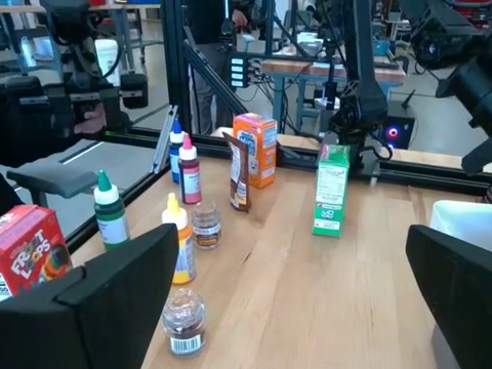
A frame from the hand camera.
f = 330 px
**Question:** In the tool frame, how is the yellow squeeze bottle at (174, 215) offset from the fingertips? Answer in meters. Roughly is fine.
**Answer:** 0.11 left / 0.11 down / 0.23 forward

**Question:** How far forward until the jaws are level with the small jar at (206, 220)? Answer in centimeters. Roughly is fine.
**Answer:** 30

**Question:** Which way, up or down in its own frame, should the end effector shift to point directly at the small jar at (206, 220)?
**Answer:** down

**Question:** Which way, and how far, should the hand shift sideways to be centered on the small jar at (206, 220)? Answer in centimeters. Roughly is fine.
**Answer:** 9 left

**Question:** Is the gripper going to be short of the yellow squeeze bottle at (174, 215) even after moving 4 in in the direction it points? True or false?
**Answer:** True.

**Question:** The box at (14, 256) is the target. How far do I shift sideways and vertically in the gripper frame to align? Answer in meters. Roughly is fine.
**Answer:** 0.23 left / 0.10 down

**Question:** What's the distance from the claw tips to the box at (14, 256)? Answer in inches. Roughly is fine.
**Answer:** 11

